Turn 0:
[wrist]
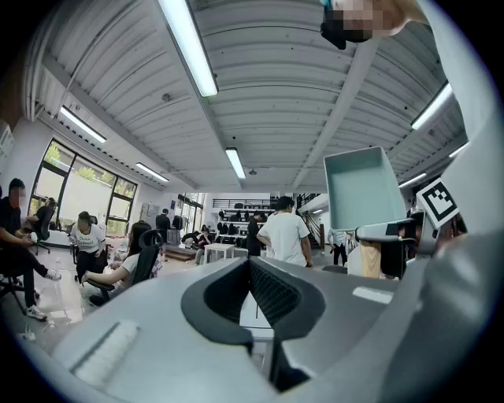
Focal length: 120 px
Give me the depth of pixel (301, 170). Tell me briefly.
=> About 3.22 m from the camera.
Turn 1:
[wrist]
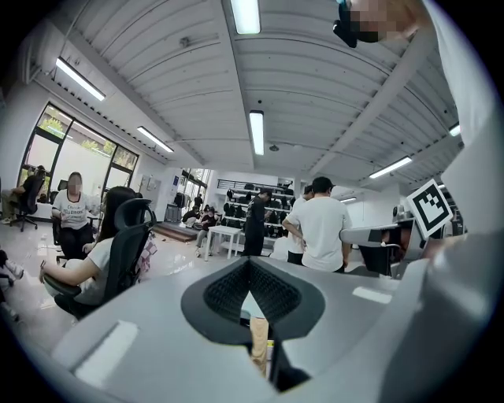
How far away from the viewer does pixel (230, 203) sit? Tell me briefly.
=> It's 3.44 m away.
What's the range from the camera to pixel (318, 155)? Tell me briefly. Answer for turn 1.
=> Around 2.81 m.
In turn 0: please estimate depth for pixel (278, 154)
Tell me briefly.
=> It's about 2.64 m away.
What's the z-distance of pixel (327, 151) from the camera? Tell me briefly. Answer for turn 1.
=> Around 2.42 m.
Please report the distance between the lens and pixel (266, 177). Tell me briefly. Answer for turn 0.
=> That's 3.91 m.
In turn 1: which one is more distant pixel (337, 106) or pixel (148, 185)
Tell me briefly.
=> Pixel (148, 185) sits farther back.
